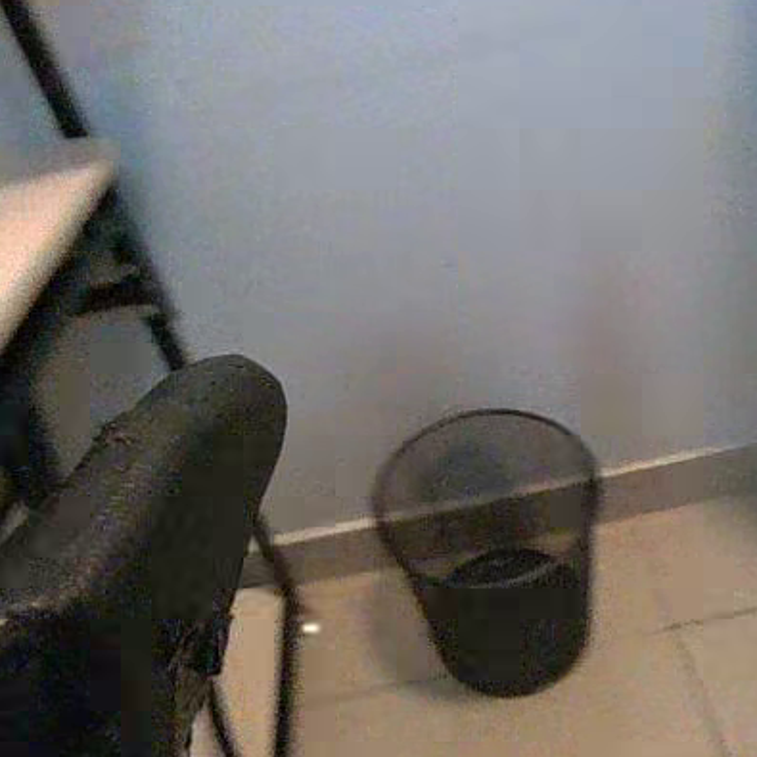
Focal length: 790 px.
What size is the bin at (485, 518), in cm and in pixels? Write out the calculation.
Actual size: about 32.5 cm
Endpoints: (485, 409), (485, 694)
Size in the image = 694 - 409 = 285 px
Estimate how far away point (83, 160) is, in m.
0.66
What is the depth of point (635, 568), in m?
0.99
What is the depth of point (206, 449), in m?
0.08
